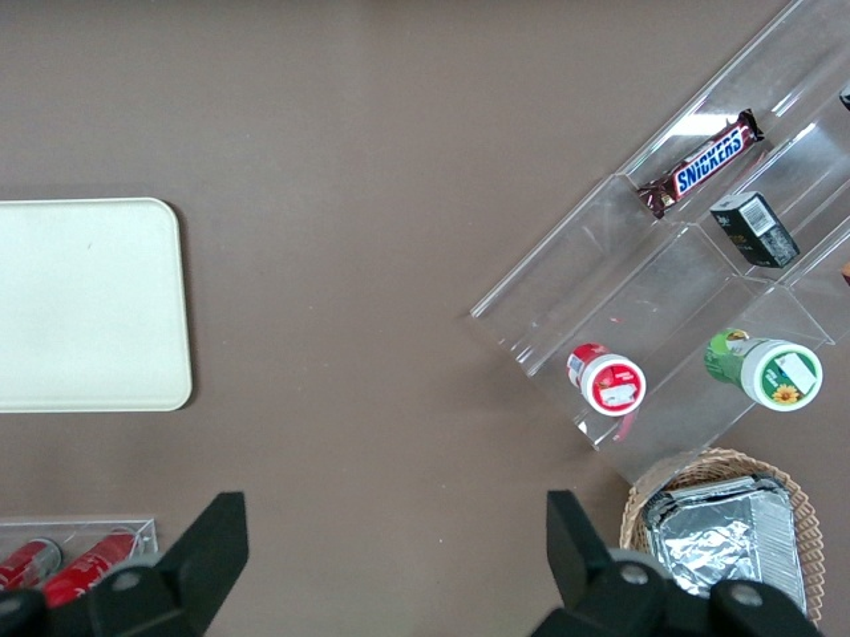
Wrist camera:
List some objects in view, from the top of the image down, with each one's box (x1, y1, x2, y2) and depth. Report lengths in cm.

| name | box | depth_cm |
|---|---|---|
| chocolate bar | [638, 110, 764, 219] | 51.9 |
| small black box | [711, 191, 800, 268] | 46.6 |
| red white bottle | [567, 342, 647, 417] | 42.2 |

